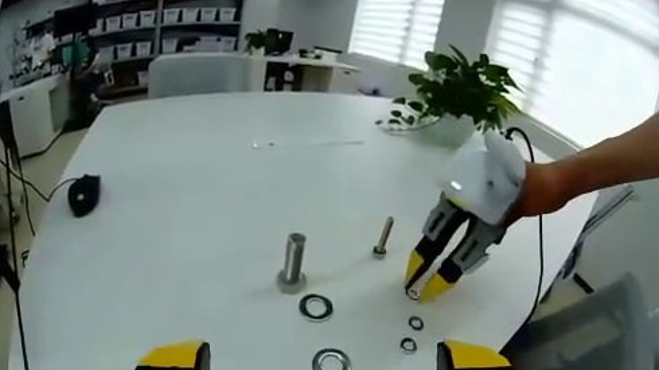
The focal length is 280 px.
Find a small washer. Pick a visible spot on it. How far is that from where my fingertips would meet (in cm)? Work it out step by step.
Where the fingertips would meet: pixel (323, 354), depth ≈ 11.6 cm
Small washer: pixel (308, 299), depth ≈ 30.3 cm
Forward = object depth − fingertip depth = 30.3 − 11.6 = 18.7 cm
Right of the fingertips ≈ -1.1 cm
Down from the fingertips ≈ 2.6 cm
Total distance = √(forward² + right² + down²) = √(18.7² + (-1.1)² + 2.6²) = 18.9 cm
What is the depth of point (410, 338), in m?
0.277
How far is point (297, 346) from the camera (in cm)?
25.4
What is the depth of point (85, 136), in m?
0.574
